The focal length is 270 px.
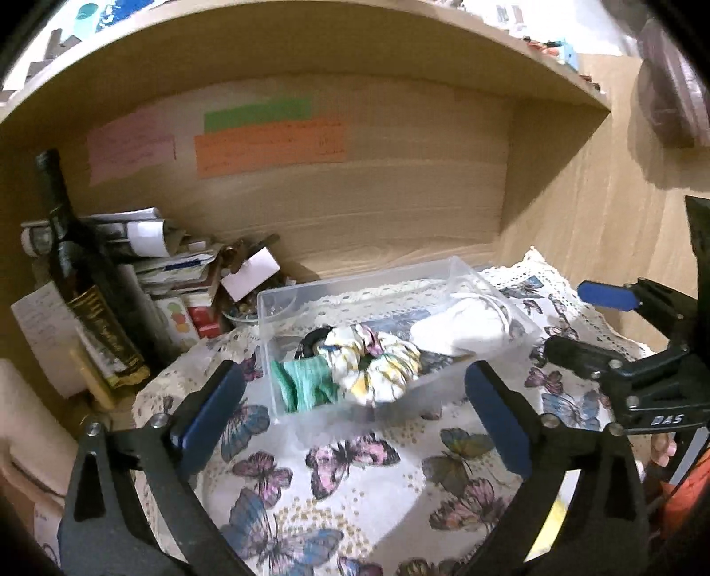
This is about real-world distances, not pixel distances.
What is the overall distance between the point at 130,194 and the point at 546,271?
666mm

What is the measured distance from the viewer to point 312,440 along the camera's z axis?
20.2cm

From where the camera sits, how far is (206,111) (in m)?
0.26

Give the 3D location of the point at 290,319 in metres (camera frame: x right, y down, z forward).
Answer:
(-0.080, 0.041, 0.329)

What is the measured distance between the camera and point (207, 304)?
0.28m

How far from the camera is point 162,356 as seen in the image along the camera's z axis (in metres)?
0.25

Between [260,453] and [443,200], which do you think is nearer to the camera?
[260,453]

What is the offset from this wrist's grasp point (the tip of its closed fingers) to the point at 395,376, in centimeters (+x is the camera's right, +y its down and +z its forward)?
(2.8, 2.9, 5.2)

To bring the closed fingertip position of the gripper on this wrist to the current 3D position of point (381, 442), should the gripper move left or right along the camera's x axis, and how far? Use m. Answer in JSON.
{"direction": "right", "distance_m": 0.024}

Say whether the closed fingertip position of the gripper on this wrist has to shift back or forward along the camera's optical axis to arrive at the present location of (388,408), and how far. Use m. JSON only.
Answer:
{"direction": "forward", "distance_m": 0.071}

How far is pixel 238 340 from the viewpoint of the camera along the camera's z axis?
277mm

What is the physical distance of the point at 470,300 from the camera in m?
0.25

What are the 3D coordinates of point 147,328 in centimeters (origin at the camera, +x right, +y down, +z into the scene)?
(-22.5, 4.5, 23.0)

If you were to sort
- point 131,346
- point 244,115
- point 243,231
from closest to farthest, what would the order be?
point 131,346, point 244,115, point 243,231

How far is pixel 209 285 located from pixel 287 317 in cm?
10.3

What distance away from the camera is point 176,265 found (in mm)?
248

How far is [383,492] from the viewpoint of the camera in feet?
0.56

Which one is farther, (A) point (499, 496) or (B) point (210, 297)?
(B) point (210, 297)

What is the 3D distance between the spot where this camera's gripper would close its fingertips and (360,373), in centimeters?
5.2

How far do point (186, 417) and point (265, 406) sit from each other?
0.640 ft

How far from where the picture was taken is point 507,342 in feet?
0.73

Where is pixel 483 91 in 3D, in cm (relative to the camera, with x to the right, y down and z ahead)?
(21.4, -32.4, 33.1)

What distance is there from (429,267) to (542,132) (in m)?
0.32

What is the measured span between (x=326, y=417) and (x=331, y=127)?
34.1cm

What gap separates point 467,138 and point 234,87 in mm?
367

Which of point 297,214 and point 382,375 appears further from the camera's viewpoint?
point 297,214

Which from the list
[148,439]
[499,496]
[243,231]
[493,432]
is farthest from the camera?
[243,231]
